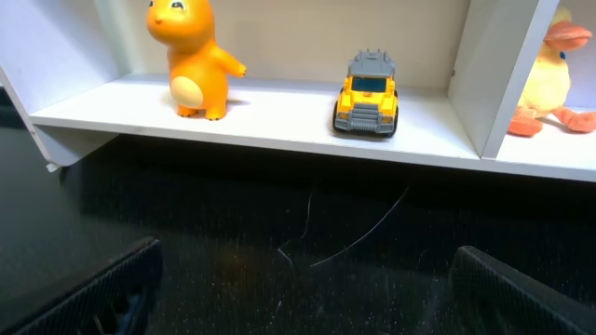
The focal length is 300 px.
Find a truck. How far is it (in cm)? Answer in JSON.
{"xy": [370, 93], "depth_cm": 28.6}
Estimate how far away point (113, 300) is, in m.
0.082
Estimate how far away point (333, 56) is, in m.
0.442
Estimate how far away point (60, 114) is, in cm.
38.4
